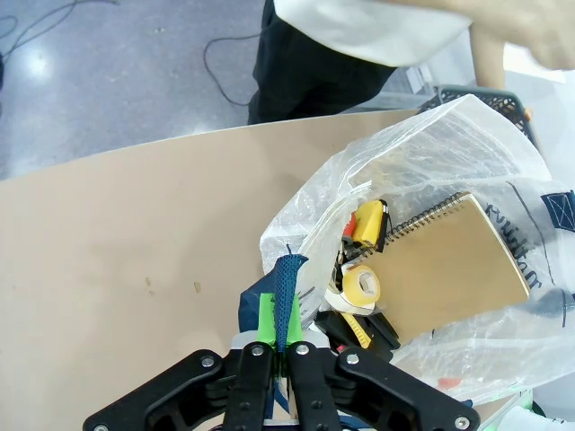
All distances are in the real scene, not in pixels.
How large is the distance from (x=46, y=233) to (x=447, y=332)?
515 millimetres

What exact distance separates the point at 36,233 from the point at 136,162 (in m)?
0.161

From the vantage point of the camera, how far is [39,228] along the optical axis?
1.062 ft

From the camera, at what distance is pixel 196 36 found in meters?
1.380

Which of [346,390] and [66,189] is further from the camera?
[66,189]

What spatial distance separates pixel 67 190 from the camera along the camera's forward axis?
1.123ft

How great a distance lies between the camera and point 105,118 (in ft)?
3.938

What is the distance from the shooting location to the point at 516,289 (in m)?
0.256

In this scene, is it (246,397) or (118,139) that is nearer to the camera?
(246,397)

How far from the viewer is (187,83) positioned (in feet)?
4.342

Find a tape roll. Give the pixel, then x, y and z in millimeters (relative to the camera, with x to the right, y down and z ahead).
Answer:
(361,285), at (85, 77, 365)

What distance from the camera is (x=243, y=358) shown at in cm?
10.3

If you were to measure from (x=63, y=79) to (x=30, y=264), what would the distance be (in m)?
1.336

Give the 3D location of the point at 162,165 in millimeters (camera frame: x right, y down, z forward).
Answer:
(-156, -67, 381)

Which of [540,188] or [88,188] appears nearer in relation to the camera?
[540,188]

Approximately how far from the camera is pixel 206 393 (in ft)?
0.318

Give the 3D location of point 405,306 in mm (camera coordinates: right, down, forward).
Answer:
(141, 104, 364)

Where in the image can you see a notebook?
(449,260)

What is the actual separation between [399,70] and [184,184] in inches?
66.81
